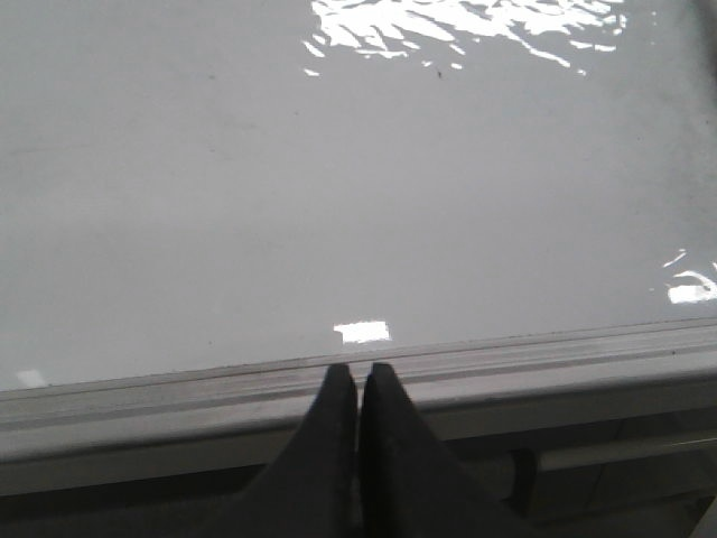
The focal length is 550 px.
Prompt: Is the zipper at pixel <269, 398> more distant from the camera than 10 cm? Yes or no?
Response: Not in frame.

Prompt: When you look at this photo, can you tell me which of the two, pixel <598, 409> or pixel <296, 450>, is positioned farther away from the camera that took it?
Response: Pixel <598, 409>.

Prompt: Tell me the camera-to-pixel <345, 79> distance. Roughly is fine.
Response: Approx. 19 cm.

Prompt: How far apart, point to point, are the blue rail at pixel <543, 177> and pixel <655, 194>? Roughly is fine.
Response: No blue rail visible.

